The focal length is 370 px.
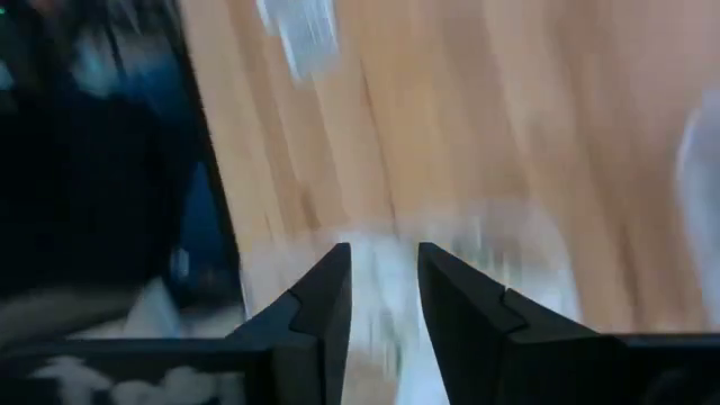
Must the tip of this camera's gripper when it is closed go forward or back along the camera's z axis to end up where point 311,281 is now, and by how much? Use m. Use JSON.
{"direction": "back", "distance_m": 0.030}

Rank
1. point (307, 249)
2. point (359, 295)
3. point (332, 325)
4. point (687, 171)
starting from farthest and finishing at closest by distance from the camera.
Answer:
point (307, 249), point (359, 295), point (687, 171), point (332, 325)

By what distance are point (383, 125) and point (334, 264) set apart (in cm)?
18.7

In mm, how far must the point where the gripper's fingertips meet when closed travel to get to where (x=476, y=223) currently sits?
141

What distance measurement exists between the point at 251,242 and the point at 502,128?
0.25m

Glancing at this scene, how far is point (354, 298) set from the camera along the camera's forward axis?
28.1 centimetres

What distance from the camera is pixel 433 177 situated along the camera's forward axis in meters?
0.25

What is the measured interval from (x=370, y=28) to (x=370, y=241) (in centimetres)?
15.3

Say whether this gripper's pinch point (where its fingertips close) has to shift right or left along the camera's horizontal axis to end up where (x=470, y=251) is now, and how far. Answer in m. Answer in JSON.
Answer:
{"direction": "right", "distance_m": 0.062}

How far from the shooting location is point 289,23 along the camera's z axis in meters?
0.29

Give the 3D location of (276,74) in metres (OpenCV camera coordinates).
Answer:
(-0.069, -0.106, 0.307)

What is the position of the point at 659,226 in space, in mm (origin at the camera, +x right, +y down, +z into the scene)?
(153, 13, 184)

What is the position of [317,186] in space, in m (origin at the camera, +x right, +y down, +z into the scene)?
(-0.033, -0.012, 0.300)

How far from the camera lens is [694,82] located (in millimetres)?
170

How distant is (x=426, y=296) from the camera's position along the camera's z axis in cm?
9.8

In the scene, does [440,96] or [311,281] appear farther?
[440,96]

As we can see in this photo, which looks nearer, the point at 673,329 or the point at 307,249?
the point at 673,329

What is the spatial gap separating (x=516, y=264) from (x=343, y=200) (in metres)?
0.13

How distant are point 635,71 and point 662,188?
0.06 metres

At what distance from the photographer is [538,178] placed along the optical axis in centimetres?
21.1

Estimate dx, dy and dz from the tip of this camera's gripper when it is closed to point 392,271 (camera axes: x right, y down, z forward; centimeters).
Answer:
(1.3, 3.1, 15.0)

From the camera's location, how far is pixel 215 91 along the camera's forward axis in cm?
35.2

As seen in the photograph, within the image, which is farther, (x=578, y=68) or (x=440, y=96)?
(x=440, y=96)

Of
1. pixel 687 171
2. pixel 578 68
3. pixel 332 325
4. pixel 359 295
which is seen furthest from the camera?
pixel 359 295

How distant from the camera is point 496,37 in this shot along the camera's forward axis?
21.3 cm

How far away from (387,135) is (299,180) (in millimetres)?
91

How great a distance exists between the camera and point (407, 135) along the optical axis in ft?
0.83
